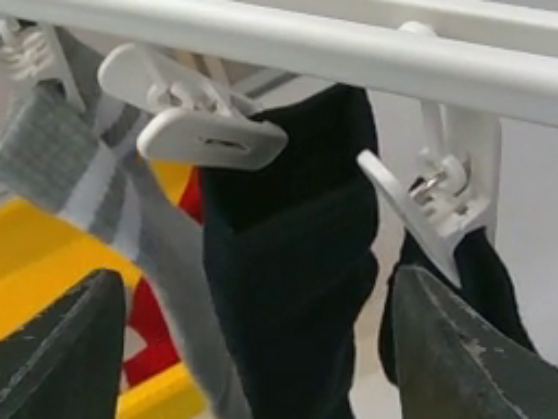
distant one of the point at (87, 300), the point at (131, 298): The point at (131, 298).
closest to lens, the point at (137, 7) or the point at (187, 100): The point at (137, 7).
the point at (187, 100) → the point at (79, 255) length: 53 cm.
the point at (57, 289) range from camera: 70 cm.
distance from the point at (131, 298) to the point at (322, 20): 51 cm.
viewer distance to the point at (79, 255): 72 cm.
depth to the point at (322, 20): 17 cm.
spatial distance the point at (87, 300) to the point at (137, 7): 8 cm.
